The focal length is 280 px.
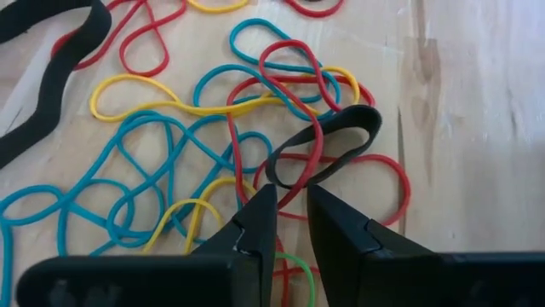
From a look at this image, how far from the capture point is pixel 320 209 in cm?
8.9

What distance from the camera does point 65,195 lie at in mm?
131

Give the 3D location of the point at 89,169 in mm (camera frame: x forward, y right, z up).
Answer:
(136, -89, -8)

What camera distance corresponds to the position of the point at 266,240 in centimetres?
6.6

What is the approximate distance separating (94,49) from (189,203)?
0.396ft

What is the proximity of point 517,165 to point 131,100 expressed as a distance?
19.8 cm

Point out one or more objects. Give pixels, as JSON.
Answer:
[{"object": "small black band", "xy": [329, 145]}]

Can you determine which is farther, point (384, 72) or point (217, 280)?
point (384, 72)

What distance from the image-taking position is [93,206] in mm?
133

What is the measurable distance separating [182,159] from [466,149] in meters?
0.14

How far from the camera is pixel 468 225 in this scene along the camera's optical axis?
0.393ft

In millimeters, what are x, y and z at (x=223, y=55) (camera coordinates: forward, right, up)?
(164, -28, 57)

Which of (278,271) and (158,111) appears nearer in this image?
(278,271)

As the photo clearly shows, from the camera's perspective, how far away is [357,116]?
129 mm

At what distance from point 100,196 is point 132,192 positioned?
0.059ft

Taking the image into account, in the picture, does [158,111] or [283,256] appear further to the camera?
[158,111]

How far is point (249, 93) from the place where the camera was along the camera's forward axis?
0.15m

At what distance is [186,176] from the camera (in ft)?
0.44
